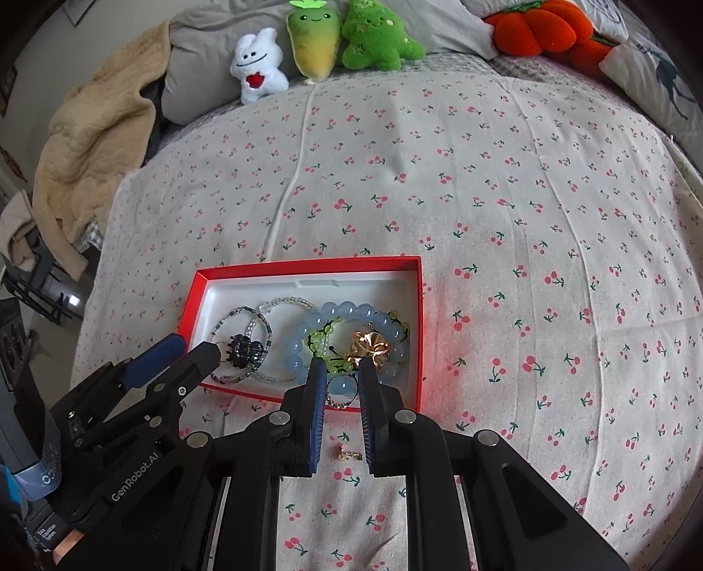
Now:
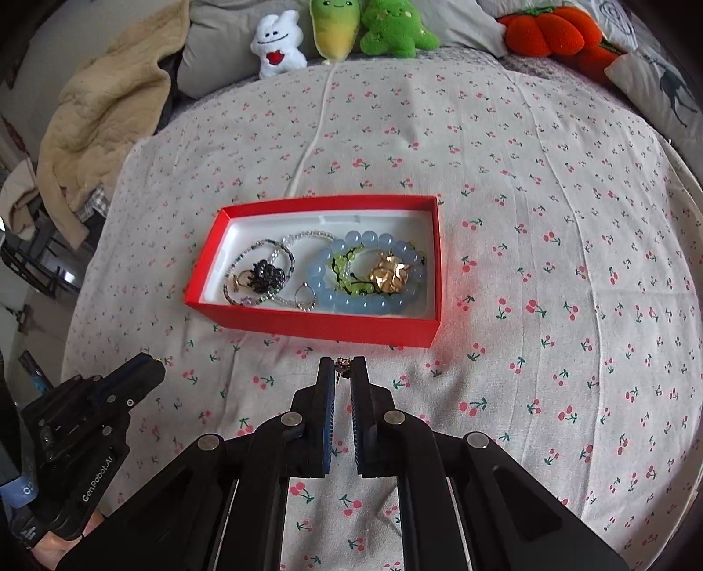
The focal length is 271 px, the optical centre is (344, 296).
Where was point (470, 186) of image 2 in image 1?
[463, 225]
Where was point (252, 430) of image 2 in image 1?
hidden
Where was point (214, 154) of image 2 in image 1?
[197, 193]
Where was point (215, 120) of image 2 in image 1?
[196, 154]
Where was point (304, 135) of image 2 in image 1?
[284, 170]
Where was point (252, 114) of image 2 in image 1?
[232, 147]
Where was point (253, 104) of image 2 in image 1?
[232, 136]
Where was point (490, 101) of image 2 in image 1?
[483, 115]
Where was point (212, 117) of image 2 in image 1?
[193, 151]
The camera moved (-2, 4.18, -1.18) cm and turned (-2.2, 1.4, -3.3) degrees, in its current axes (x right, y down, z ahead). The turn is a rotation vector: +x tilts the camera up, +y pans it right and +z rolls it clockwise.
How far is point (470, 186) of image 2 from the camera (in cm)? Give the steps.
Match in image 1: (463, 225)
Lens distortion: too large to triangulate
Estimated depth ≈ 22.4 cm
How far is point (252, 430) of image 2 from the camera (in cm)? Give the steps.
Match in image 1: hidden, so can't triangulate
Estimated depth ≈ 18.3 cm
